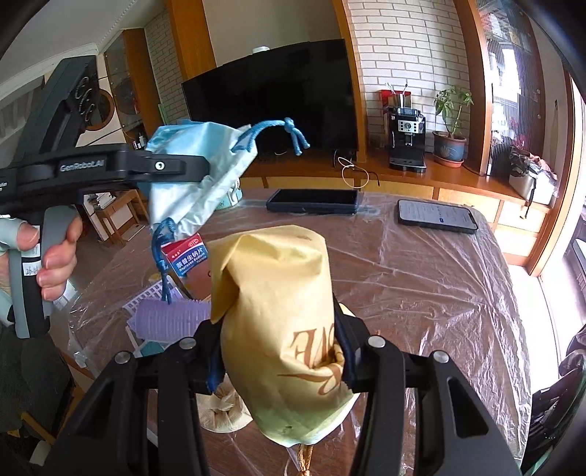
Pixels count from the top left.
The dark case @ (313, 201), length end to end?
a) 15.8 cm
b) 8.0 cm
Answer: a
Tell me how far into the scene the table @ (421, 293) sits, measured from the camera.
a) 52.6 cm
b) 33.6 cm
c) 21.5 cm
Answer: c
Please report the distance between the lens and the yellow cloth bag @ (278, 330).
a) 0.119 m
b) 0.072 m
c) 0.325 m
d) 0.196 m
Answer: b
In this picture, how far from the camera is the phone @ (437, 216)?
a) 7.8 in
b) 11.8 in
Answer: b
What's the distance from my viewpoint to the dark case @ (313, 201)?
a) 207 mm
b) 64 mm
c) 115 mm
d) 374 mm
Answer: d
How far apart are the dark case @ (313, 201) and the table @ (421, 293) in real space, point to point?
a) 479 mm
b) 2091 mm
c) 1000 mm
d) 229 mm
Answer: d
